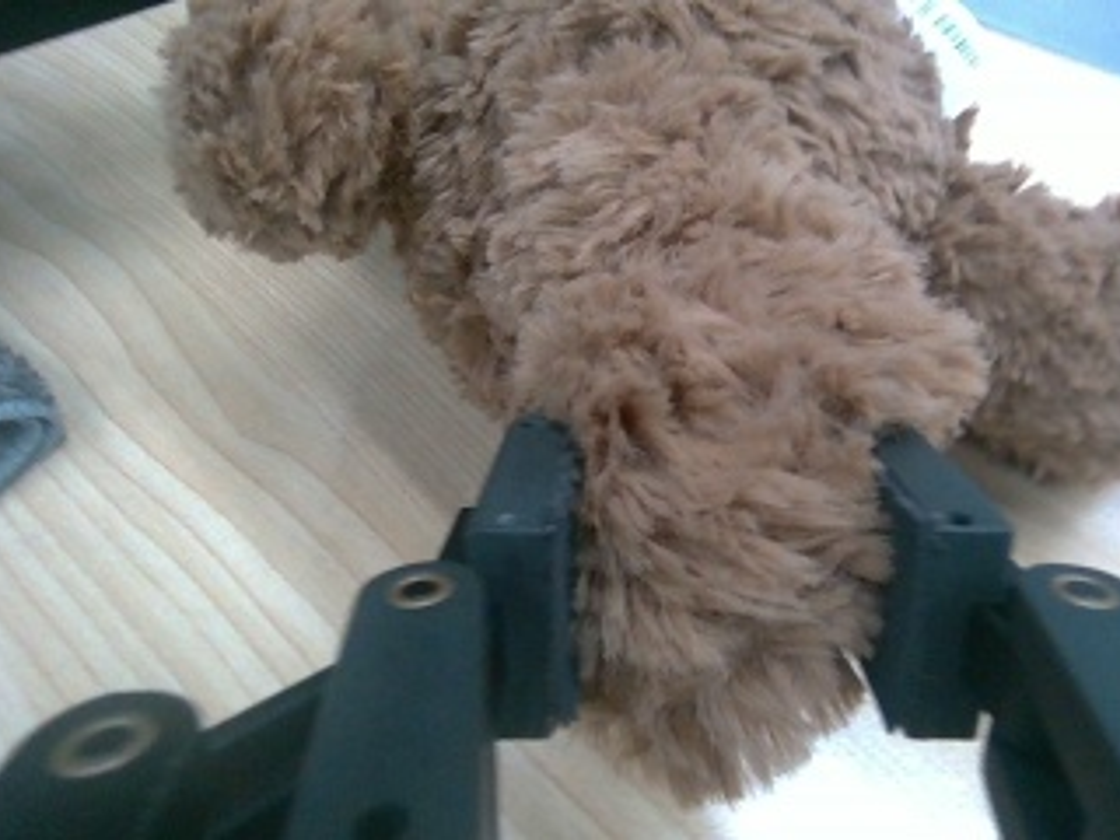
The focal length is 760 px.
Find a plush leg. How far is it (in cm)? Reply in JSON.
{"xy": [1111, 288], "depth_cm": 15.8}
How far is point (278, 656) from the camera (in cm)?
17.1
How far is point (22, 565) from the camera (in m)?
0.182
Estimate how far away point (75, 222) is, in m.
0.259
